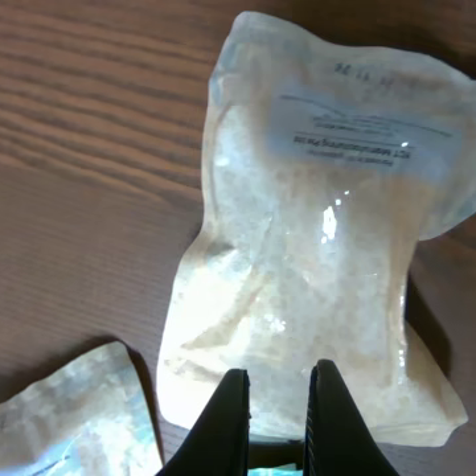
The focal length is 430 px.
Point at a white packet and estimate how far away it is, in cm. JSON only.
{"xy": [365, 146], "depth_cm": 16.2}
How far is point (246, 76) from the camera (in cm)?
18.1
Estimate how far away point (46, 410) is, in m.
0.224
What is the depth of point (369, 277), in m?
0.169
